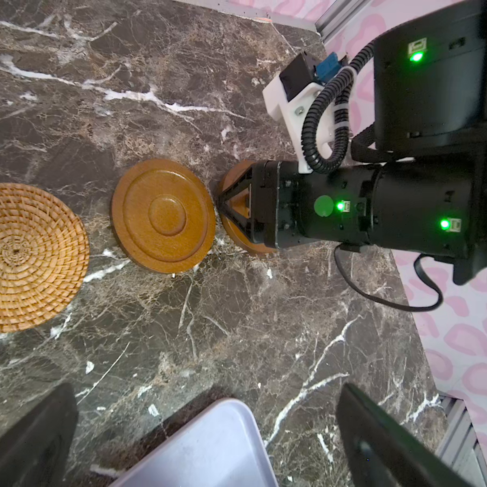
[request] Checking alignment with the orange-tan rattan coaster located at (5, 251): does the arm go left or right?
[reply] left
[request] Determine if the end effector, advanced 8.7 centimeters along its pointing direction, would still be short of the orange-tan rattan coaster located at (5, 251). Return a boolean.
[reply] true
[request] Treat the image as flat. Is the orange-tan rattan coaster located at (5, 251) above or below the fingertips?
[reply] above
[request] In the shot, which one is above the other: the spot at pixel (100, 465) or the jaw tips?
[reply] the jaw tips
